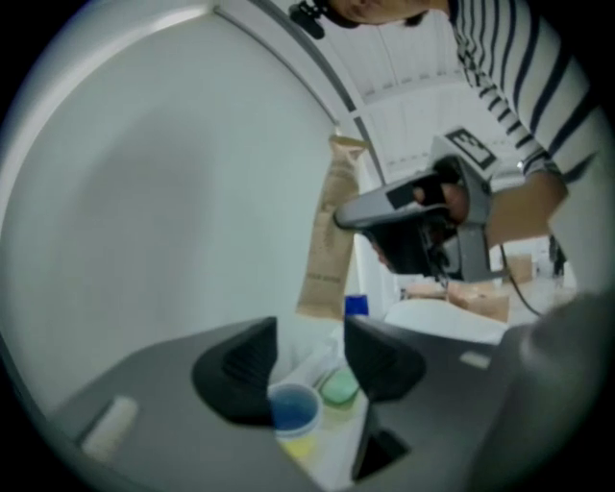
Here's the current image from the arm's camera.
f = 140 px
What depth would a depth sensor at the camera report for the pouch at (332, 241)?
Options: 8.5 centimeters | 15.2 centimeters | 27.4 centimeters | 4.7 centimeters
15.2 centimeters
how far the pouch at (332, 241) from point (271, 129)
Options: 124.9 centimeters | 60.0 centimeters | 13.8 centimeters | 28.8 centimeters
60.0 centimeters
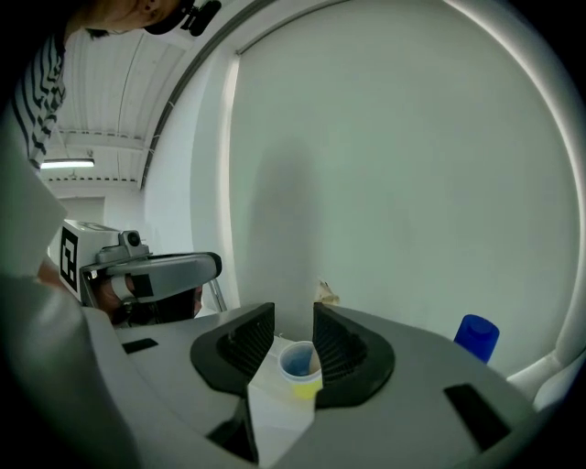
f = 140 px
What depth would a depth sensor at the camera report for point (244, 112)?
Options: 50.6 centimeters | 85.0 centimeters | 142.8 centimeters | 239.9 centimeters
50.6 centimeters
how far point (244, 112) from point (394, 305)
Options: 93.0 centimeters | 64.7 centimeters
93.0 centimeters
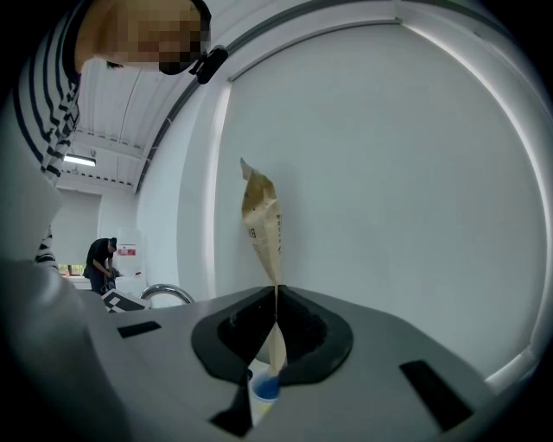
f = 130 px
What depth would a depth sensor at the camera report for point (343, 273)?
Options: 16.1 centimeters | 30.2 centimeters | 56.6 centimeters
30.2 centimeters
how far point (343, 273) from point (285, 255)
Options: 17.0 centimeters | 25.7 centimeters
17.0 centimeters
